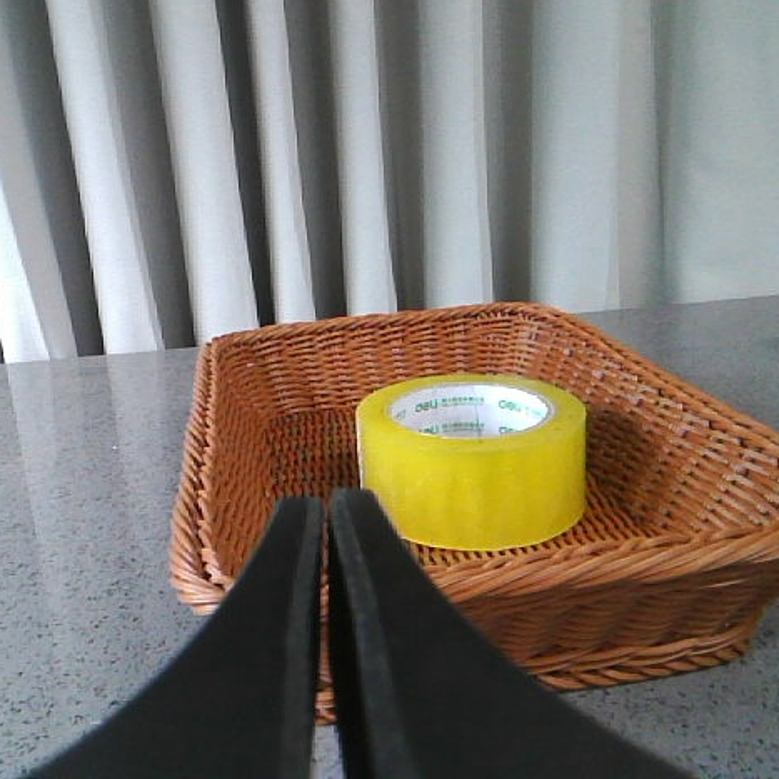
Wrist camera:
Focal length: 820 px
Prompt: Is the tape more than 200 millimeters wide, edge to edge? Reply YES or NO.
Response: NO

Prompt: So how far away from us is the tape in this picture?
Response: About 353 millimeters.

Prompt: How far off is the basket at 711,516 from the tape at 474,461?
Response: Somewhere around 100 millimeters.

